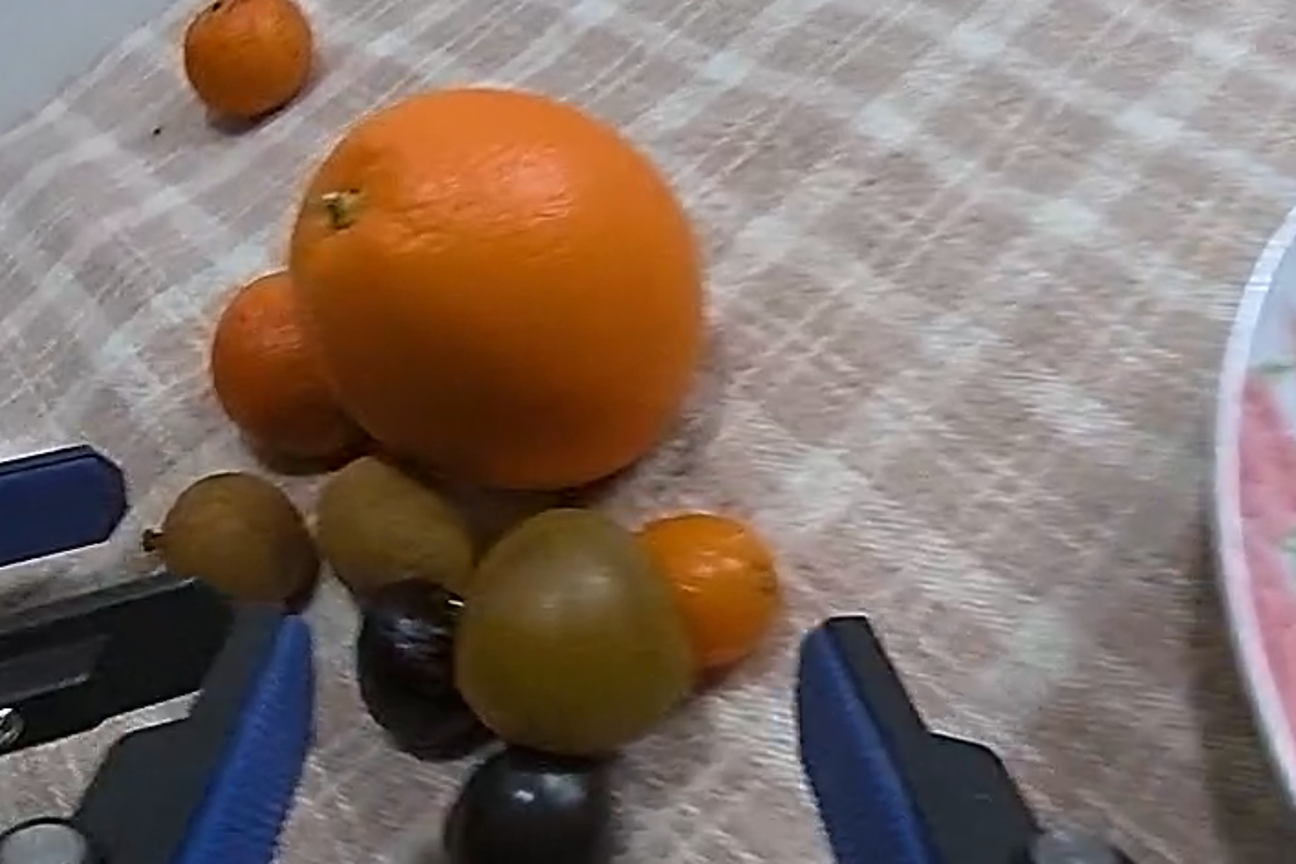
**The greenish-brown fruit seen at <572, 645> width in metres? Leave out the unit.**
0.031

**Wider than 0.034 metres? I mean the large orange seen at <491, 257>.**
yes

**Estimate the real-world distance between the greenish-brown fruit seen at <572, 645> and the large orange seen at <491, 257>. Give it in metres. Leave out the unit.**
0.055

